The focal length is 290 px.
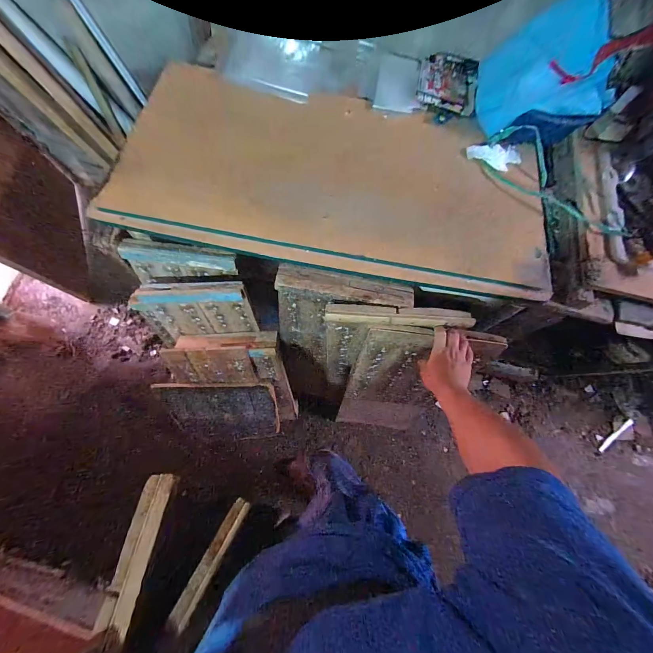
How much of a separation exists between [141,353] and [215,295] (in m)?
0.870

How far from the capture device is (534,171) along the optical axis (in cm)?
74.7

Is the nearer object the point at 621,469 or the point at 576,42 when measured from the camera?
the point at 576,42

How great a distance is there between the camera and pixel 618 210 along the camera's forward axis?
67.1cm

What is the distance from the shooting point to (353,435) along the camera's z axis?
1.279 m

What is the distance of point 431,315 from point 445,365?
119 mm

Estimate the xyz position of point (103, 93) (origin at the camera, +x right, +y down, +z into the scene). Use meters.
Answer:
(-0.859, -0.894, 1.108)

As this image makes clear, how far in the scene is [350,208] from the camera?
26.59 inches

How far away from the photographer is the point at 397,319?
2.074ft

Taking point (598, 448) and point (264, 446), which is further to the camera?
point (598, 448)

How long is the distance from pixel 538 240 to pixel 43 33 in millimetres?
1652

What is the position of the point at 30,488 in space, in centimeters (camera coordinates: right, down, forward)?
(-133.4, 73.3, 129.9)

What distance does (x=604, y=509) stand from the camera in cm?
122.5

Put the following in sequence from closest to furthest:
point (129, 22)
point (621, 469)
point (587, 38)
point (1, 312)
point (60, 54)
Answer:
1. point (587, 38)
2. point (129, 22)
3. point (60, 54)
4. point (621, 469)
5. point (1, 312)

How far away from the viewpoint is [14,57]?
0.960m

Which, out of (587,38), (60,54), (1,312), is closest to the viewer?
(587,38)

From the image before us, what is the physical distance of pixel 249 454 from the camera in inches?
45.70

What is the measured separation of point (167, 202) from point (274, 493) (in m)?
1.112

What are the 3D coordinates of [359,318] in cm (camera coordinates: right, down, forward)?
(7.1, -1.7, 63.1)

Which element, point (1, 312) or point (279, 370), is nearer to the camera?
point (279, 370)

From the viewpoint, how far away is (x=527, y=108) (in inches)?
29.12

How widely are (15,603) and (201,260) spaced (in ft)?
5.184

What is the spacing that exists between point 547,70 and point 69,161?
6.807 feet
